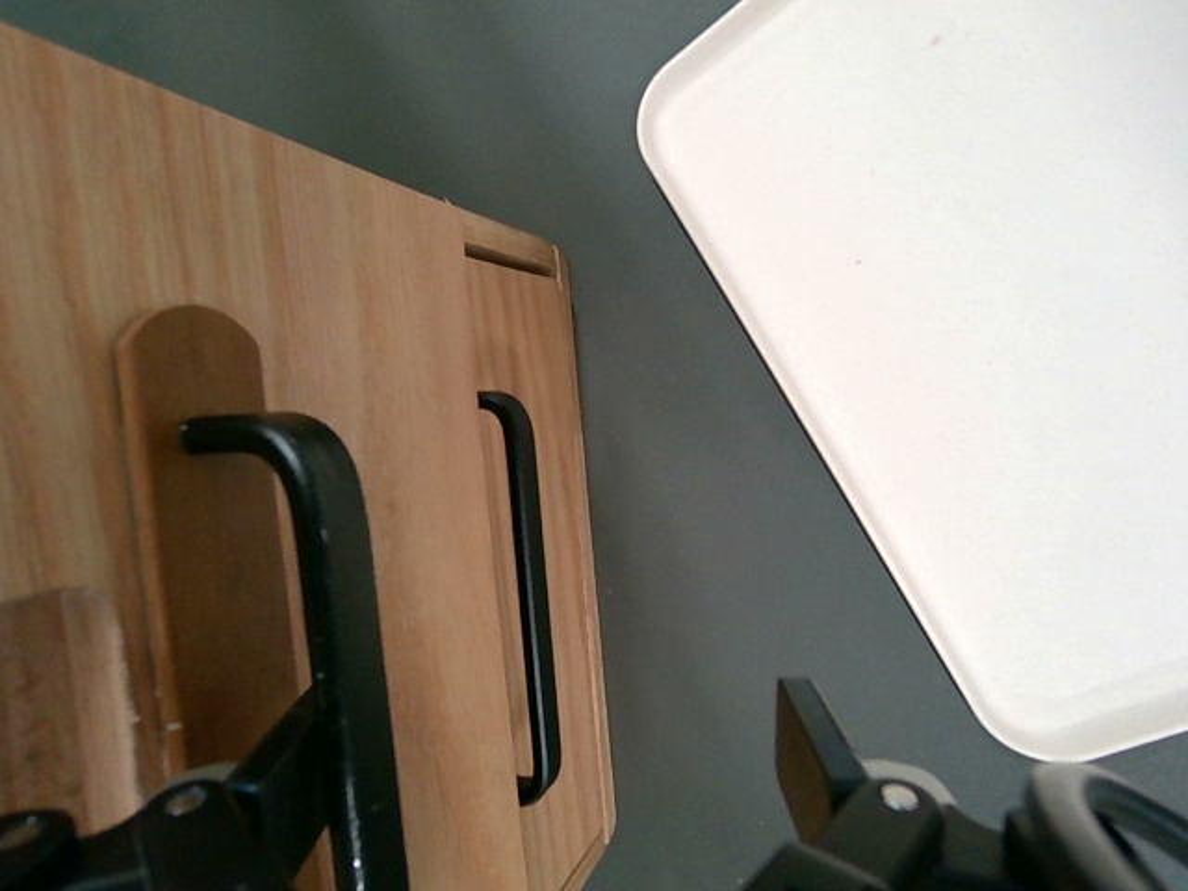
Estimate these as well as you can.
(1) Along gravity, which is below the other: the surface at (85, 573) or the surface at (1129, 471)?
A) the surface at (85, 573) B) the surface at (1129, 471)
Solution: B
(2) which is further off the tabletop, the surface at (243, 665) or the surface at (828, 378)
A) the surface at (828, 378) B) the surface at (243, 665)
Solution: B
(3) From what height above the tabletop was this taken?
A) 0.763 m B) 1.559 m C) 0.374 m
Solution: C
